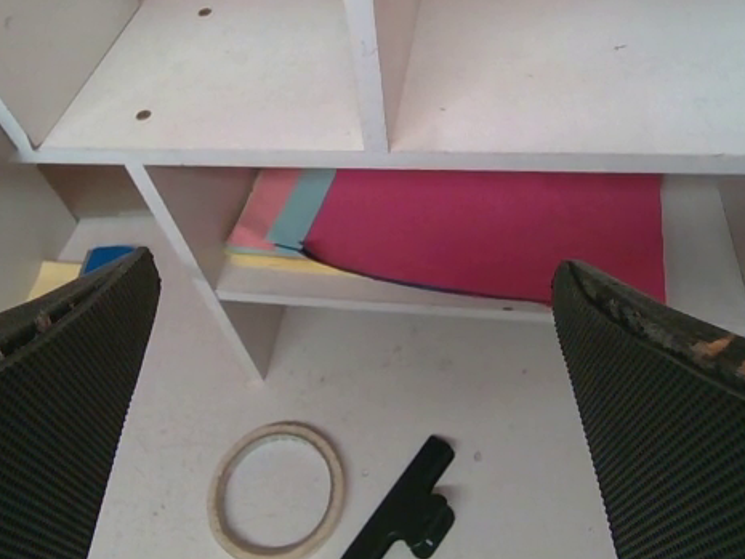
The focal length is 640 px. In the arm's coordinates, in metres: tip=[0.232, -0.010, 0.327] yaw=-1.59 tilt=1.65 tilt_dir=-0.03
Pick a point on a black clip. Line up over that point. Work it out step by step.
Black clip: pixel (414, 516)
Where the gripper would land: (391, 413)
Gap right in the picture ≈ -0.012 m (measured in the arm's xy plane; from this camera angle, the point appears right of the landing spot)
Gap up in the picture ≈ 0.043 m (measured in the arm's xy plane; from this camera angle, the point appears below the landing spot)
Picture right, in the arm's axes = (cos(yaw), sin(yaw)) = (cos(-1.59), sin(-1.59)) = (-0.019, -1.000)
Picture up, in the arm's axes = (-sin(yaw), cos(yaw)) = (1.000, -0.019)
Move = gap right * picture right + gap up * picture up = -0.012 * (-0.019, -1.000) + 0.043 * (1.000, -0.019) = (0.043, 0.011) m
New position = tip + move = (0.232, -0.010) + (0.043, 0.011) = (0.275, 0.001) m
Distance to move = sqrt(0.043^2 + 0.011^2) = 0.044 m
Already lined up (within 0.02 m)? 0.044 >= 0.02, so no
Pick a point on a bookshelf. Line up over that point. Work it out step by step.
Bookshelf: pixel (712, 77)
Where the gripper would land: (391, 413)
Gap right in the picture ≈ 0.148 m
Gap up in the picture ≈ 0.145 m
Picture right, in the arm's axes = (cos(yaw), sin(yaw)) = (cos(-1.59), sin(-1.59)) = (-0.019, -1.000)
Picture up, in the arm's axes = (-sin(yaw), cos(yaw)) = (1.000, -0.019)
Move = gap right * picture right + gap up * picture up = 0.148 * (-0.019, -1.000) + 0.145 * (1.000, -0.019) = (0.142, -0.151) m
New position = tip + move = (0.232, -0.010) + (0.142, -0.151) = (0.374, -0.161) m
Distance to move = sqrt(0.142^2 + (-0.151)^2) = 0.207 m
Already lined up (within 0.02 m)? 0.207 >= 0.02, so no
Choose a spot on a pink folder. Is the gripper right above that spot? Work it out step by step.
Pink folder: pixel (442, 229)
Where the gripper would land: (391, 413)
Gap right in the picture ≈ 0.023 m
Gap up in the picture ≈ 0.166 m
Picture right, in the arm's axes = (cos(yaw), sin(yaw)) = (cos(-1.59), sin(-1.59)) = (-0.019, -1.000)
Picture up, in the arm's axes = (-sin(yaw), cos(yaw)) = (1.000, -0.019)
Move = gap right * picture right + gap up * picture up = 0.023 * (-0.019, -1.000) + 0.166 * (1.000, -0.019) = (0.166, -0.026) m
New position = tip + move = (0.232, -0.010) + (0.166, -0.026) = (0.398, -0.036) m
Distance to move = sqrt(0.166^2 + (-0.026)^2) = 0.168 m
Lined up (within 0.02 m)? 0.168 >= 0.02, so no
